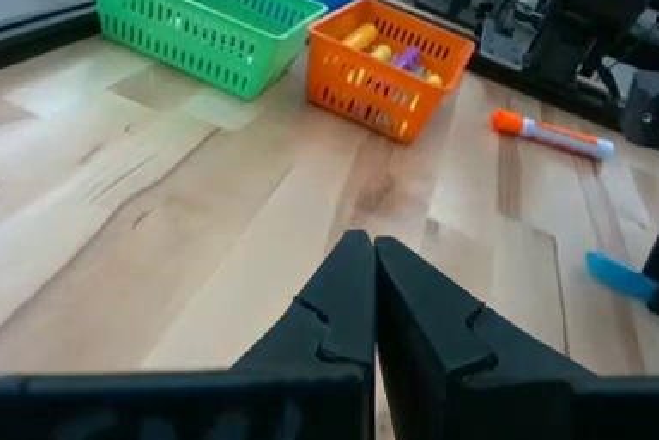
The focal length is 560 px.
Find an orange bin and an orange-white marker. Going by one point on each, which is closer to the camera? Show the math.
Orange bin: at (378, 95), depth ≈ 39.9 cm
Orange-white marker: at (512, 122), depth ≈ 49.0 cm
Depths: 39.9 < 49.0
Closer: orange bin
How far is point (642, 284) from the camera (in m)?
0.34
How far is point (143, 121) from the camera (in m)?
0.34
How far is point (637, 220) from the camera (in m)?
0.43
